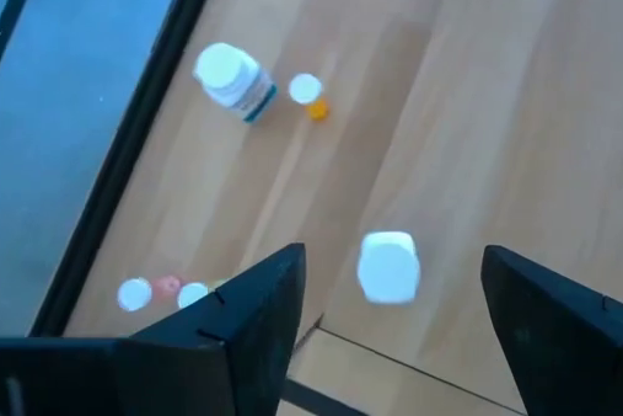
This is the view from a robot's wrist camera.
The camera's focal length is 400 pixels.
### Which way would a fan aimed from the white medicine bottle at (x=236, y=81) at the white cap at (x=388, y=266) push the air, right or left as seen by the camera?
right

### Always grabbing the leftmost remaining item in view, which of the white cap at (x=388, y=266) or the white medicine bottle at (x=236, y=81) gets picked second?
the white cap

